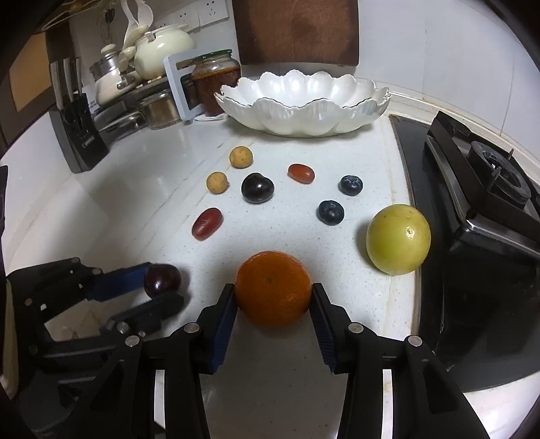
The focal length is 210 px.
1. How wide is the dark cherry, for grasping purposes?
30 millimetres
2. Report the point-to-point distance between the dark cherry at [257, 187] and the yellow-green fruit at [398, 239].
121 millimetres
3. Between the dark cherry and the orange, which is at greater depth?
the dark cherry
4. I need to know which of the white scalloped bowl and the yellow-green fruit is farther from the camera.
the white scalloped bowl
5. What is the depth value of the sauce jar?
308 millimetres
